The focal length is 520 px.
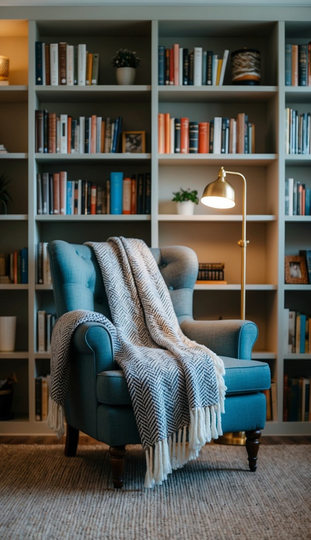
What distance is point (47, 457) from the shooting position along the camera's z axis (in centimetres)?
256

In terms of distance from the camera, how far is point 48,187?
314 centimetres

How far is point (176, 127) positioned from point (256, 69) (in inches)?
23.6

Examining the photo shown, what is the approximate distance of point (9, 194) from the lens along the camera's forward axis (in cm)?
337

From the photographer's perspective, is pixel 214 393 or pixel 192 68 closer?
pixel 214 393

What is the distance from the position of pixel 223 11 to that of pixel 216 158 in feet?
2.83

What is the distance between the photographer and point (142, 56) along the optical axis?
133 inches

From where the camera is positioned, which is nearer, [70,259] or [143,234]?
[70,259]

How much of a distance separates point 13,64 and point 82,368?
2208mm

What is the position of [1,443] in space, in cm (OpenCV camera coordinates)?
(-84, 95, 284)

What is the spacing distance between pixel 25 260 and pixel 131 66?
1346mm

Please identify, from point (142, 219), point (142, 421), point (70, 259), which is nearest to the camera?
point (142, 421)

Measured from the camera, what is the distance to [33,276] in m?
3.07

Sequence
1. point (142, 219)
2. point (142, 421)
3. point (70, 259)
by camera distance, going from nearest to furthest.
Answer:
1. point (142, 421)
2. point (70, 259)
3. point (142, 219)

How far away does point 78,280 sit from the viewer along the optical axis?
248cm

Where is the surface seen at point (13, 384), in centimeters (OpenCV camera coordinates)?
(-91, 73, 332)

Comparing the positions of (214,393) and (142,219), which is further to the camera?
(142,219)

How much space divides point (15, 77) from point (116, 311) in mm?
1842

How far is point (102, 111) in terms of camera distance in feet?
11.1

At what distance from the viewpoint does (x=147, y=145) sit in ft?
11.1

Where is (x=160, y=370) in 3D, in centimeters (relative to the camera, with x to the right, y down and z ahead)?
(2, 40, 206)

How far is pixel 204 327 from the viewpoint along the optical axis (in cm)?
255

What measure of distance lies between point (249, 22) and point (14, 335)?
92.9 inches
